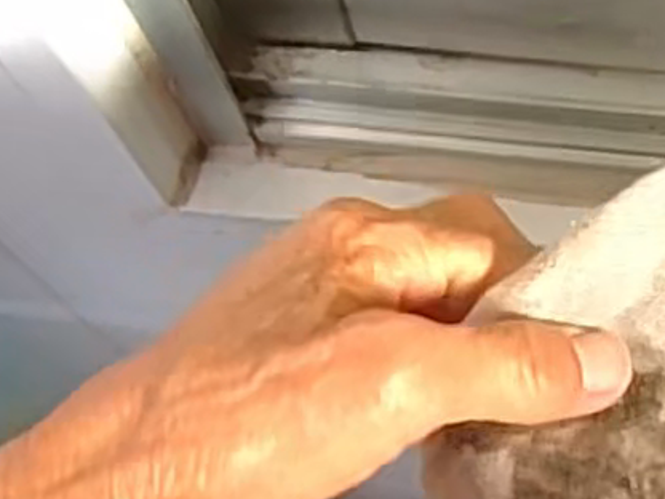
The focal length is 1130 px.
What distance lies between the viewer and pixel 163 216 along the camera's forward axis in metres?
0.48

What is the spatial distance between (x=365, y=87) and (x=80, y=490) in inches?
10.67

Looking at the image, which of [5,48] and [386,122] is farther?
[386,122]

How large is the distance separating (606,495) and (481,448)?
29 mm

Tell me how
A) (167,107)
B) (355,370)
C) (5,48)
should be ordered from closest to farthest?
(355,370) < (5,48) < (167,107)

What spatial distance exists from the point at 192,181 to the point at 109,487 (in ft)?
0.90

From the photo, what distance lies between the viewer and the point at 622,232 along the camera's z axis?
23.9 centimetres

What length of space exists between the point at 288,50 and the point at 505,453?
25.9 centimetres

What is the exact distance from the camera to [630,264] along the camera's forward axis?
240mm

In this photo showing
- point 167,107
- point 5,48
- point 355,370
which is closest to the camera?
point 355,370

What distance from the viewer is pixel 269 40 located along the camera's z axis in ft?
1.53

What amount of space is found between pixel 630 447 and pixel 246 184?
258 millimetres

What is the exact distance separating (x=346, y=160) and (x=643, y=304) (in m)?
0.23

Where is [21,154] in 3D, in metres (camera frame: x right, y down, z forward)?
(-0.116, -0.036, 0.453)

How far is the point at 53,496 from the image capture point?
8.20 inches

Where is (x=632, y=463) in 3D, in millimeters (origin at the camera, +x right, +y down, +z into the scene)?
(66, 47, 244)

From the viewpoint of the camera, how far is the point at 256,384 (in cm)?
21.1

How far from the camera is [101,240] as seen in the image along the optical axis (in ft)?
1.68

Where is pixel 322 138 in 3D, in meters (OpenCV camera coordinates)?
(-0.003, -0.045, 0.460)

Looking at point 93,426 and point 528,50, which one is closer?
point 93,426

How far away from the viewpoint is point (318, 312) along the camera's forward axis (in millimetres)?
222

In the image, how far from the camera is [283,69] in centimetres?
46.2
